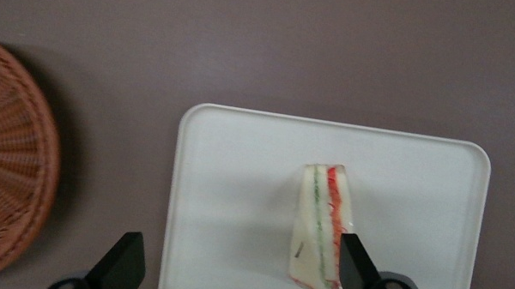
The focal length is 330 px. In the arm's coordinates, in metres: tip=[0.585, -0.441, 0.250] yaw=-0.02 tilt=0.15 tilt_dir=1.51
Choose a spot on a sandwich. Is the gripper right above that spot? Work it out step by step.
Sandwich: at (320, 230)
Where the gripper would land: (257, 171)
Error right in the picture ≈ 0.076 m
Error up in the picture ≈ -0.070 m
Picture right, in the arm's axes = (cos(yaw), sin(yaw)) = (cos(-0.02), sin(-0.02)) = (1.000, -0.020)
Picture up, in the arm's axes = (-sin(yaw), cos(yaw)) = (0.020, 1.000)
Move = error right × picture right + error up × picture up = 0.076 × (1.000, -0.020) + (-0.070) × (0.020, 1.000) = (0.075, -0.072) m
Goal = tip + move = (0.585, -0.441) + (0.075, -0.072) = (0.660, -0.513) m
Distance to move = √(0.075² + (-0.072)²) = 0.104 m
Lined up (within 0.02 m)? 0.104 ≥ 0.02, so no
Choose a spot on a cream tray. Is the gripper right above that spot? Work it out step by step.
Cream tray: at (241, 178)
Where the gripper would land: (257, 171)
Error right in the picture ≈ -0.019 m
Error up in the picture ≈ -0.008 m
Picture right, in the arm's axes = (cos(yaw), sin(yaw)) = (cos(-0.02), sin(-0.02)) = (1.000, -0.020)
Picture up, in the arm's axes = (-sin(yaw), cos(yaw)) = (0.020, 1.000)
Move = error right × picture right + error up × picture up = -0.019 × (1.000, -0.020) + (-0.008) × (0.020, 1.000) = (-0.019, -0.008) m
Goal = tip + move = (0.585, -0.441) + (-0.019, -0.008) = (0.566, -0.449) m
Distance to move = √((-0.019)² + (-0.008)²) = 0.021 m
Lined up (within 0.02 m)? 0.021 ≥ 0.02, so no
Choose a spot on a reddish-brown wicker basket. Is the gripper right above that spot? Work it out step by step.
Reddish-brown wicker basket: at (18, 170)
Where the gripper would land: (257, 171)
Error right in the picture ≈ -0.281 m
Error up in the picture ≈ 0.006 m
Picture right, in the arm's axes = (cos(yaw), sin(yaw)) = (cos(-0.02), sin(-0.02)) = (1.000, -0.020)
Picture up, in the arm's axes = (-sin(yaw), cos(yaw)) = (0.020, 1.000)
Move = error right × picture right + error up × picture up = -0.281 × (1.000, -0.020) + 0.006 × (0.020, 1.000) = (-0.281, 0.012) m
Goal = tip + move = (0.585, -0.441) + (-0.281, 0.012) = (0.304, -0.429) m
Distance to move = √((-0.281)² + 0.012²) = 0.281 m
Lined up (within 0.02 m)? 0.281 ≥ 0.02, so no
